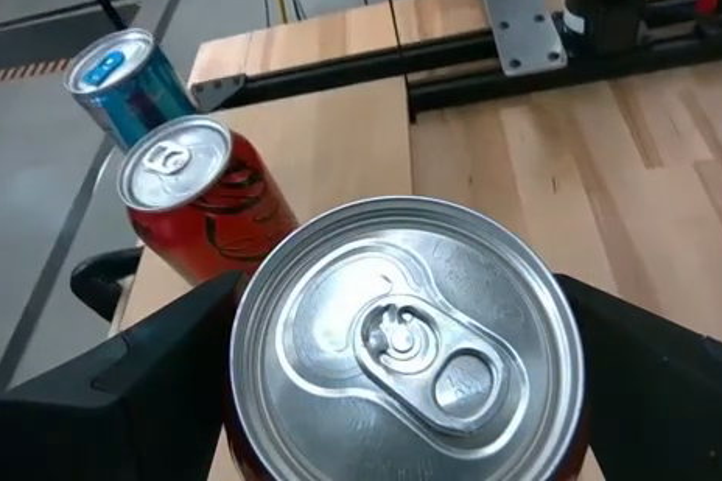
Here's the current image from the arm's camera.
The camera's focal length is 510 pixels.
Keeping the blue can seen at (125, 86) where it is, which way must the silver can seen at (410, 358) be moved to reach it, right or left?
left

Keeping the gripper fixed, which way in the image must the red can seen at (209, 210) be moved to line up with it: left or right?
right

Judging by the image, which way, down or up, should the silver can seen at (410, 358) go to reach the red can seen at (209, 210)?
up

What depth direction, closer to the camera or farther from it, takes the red can seen at (209, 210) to the silver can seen at (410, 358)?
closer

hey, quick one: if someone slid the blue can seen at (125, 86) over to the silver can seen at (410, 358), would it be getting closer to the camera or farther from it?
closer

Down or up in the picture: which way must the red can seen at (209, 210) go to end up at the blue can seen at (125, 86)?
up

